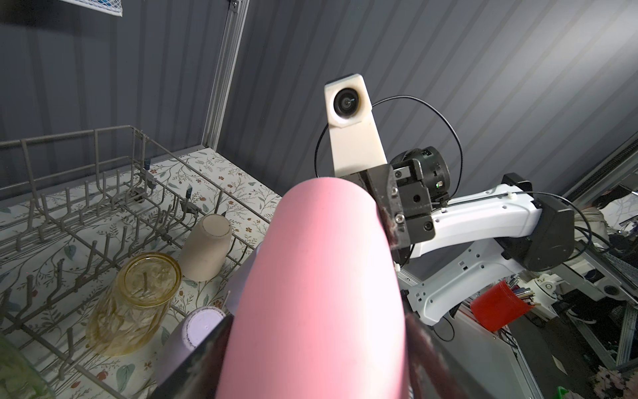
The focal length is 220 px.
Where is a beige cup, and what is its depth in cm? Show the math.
Pixel: (207, 244)
Edges: (193, 280), (218, 215)
Span in the image = √((218 - 193)² + (280 - 215)²) = 70 px
Real span ≈ 12.7 cm
Depth = focal length × real span / span in the image = 220 × 12.7 / 70 = 39.9 cm
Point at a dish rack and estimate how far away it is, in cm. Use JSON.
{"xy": [78, 213], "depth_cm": 43.9}
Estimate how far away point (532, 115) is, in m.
0.54
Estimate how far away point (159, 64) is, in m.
0.54
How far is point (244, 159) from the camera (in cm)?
84.1
